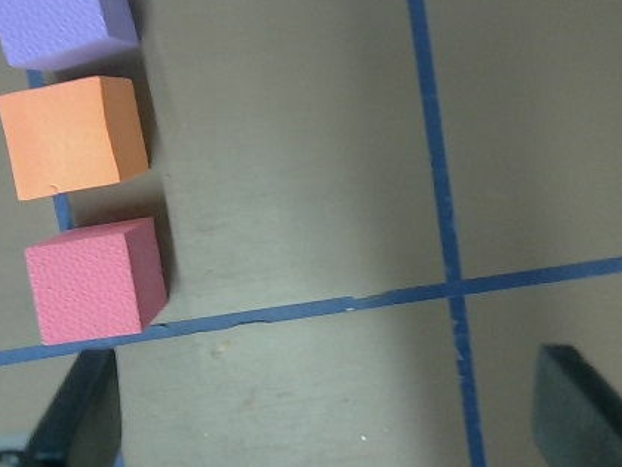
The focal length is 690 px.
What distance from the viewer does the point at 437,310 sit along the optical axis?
17.78 inches

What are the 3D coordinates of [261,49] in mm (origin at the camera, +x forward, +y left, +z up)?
(424, 31, 114)

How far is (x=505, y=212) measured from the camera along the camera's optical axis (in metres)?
0.436

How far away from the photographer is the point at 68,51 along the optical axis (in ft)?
1.211

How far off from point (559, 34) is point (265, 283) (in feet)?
0.774

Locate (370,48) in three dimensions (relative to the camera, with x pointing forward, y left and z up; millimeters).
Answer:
(420, -37, 113)

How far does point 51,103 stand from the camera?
0.377m

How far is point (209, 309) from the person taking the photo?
46.1cm

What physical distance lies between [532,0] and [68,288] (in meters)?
0.320

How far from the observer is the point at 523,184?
0.432 meters

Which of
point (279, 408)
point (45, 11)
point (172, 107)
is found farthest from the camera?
point (279, 408)

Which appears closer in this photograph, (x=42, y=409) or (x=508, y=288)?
(x=508, y=288)

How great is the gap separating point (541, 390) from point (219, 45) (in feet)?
1.091

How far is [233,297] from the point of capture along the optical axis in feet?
1.502

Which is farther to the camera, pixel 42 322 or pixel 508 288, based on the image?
pixel 508 288

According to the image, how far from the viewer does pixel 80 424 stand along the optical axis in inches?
4.60

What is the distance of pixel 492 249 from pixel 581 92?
10.8 cm

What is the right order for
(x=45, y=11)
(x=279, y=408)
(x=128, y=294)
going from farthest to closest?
(x=279, y=408), (x=128, y=294), (x=45, y=11)

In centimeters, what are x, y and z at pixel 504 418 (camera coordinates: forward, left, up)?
(46.4, -12.5, -12.0)

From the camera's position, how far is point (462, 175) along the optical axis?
433 millimetres

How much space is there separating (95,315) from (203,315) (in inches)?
3.23

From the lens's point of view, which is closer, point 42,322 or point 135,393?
point 42,322

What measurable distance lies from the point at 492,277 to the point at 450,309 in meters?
0.033
